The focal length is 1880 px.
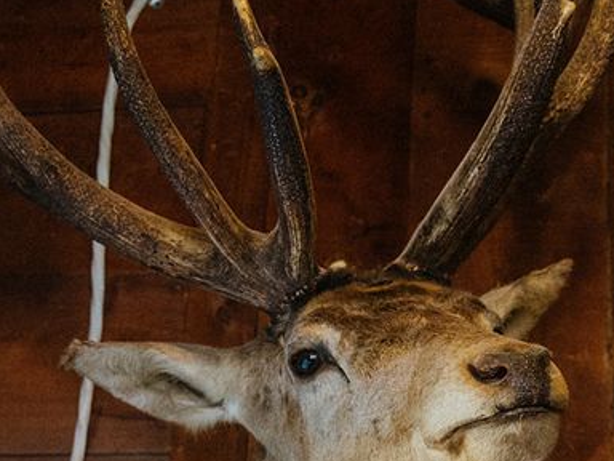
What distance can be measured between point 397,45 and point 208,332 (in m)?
0.82

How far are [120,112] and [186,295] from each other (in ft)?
1.76

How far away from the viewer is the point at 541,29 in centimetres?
303

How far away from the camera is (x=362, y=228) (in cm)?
400

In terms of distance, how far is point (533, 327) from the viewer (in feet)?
11.4

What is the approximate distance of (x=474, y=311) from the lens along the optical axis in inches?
116

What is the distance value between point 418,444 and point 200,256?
0.58 metres

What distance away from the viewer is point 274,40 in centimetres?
433

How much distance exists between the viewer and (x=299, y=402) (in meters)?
3.01

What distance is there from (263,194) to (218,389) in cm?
94

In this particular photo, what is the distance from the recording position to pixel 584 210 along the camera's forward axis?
396 centimetres

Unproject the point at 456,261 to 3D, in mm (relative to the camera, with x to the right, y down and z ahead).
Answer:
(250, 52, 3149)

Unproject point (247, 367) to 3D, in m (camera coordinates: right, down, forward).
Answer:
(-0.10, 0.23, 3.18)

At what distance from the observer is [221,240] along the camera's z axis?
10.2 feet

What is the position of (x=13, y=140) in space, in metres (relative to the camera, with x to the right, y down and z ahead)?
(-0.49, -0.15, 3.20)

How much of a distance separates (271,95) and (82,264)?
125 centimetres

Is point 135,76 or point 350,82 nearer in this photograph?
point 135,76

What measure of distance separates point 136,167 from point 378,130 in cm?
54

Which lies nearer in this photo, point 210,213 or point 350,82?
point 210,213

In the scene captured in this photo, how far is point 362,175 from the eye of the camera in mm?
4078
